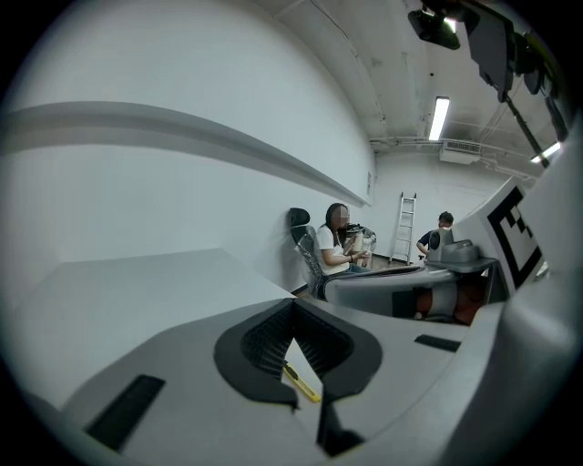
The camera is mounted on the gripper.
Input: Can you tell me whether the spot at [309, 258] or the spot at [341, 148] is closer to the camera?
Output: spot at [309, 258]
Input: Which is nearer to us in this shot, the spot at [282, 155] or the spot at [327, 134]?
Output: spot at [282, 155]
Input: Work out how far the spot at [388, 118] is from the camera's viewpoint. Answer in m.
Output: 1.93
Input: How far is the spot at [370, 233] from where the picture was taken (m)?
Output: 1.90
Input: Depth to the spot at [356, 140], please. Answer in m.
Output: 2.03
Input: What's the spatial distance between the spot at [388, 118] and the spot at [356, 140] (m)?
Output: 1.02
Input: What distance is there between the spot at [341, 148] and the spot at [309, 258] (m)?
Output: 1.51
